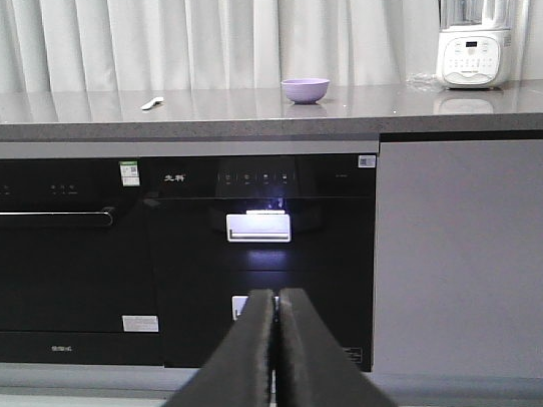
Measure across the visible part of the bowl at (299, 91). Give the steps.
Physical size ≈ 10.9 cm
Opposite edges: (285, 91), (326, 91)
Size in the image = 326 - 285 = 41 px
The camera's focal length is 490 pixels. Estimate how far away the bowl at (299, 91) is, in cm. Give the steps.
Depth = focal length × physical size / size in the image = 490 × 10.9 / 41 = 130.3 cm
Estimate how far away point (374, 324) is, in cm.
131.6
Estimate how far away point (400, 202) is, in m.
1.188
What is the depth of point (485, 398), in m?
1.368
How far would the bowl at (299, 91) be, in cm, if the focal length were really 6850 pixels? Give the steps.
Depth = focal length × physical size / size in the image = 6850 × 10.9 / 41 = 1821.1 cm
